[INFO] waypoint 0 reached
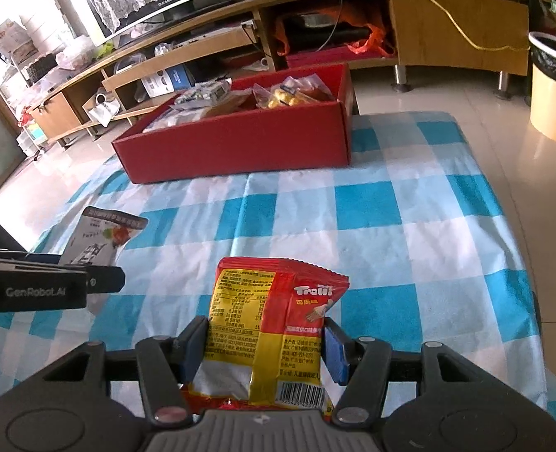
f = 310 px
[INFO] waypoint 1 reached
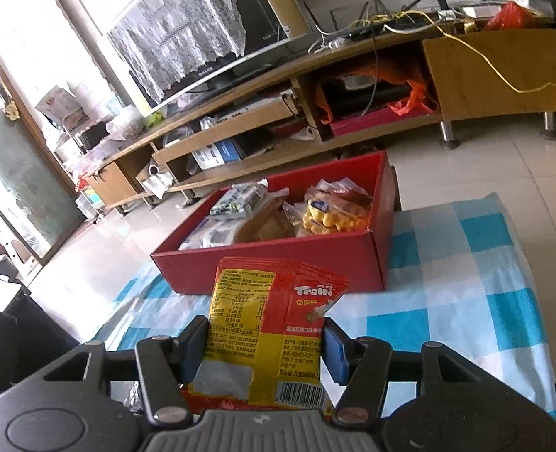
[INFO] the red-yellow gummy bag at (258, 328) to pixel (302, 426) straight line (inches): 3.1
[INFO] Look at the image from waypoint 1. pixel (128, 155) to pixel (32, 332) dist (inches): 52.7
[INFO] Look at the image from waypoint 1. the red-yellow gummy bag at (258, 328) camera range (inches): 5.0
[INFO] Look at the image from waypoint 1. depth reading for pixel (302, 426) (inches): 2.0
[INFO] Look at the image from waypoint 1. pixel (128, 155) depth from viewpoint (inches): 59.7
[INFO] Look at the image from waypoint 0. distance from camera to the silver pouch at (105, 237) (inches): 8.4
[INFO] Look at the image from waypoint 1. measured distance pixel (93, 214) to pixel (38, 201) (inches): 27.4
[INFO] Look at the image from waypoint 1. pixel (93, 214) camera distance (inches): 90.8
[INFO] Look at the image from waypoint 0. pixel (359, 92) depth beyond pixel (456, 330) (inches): 30.8
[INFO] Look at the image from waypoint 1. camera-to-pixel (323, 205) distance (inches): 12.2
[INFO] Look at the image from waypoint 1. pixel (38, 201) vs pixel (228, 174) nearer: pixel (228, 174)
